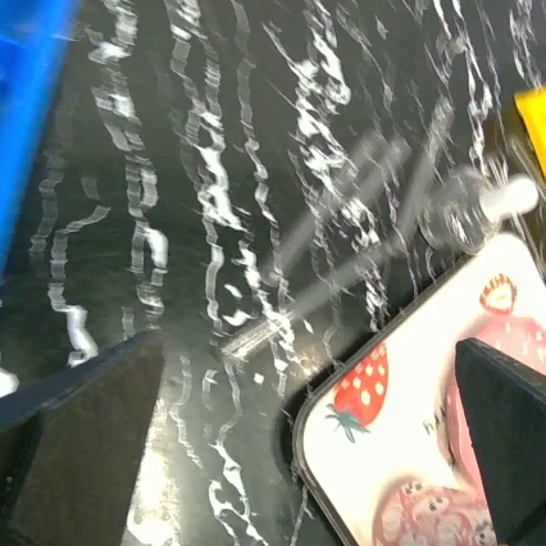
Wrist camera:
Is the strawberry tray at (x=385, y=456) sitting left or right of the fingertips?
right
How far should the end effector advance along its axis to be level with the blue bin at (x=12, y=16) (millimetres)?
246mm
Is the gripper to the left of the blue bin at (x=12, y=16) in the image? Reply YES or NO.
NO
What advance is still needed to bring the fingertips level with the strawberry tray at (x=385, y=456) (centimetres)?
8.0cm
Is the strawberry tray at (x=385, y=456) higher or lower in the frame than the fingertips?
lower
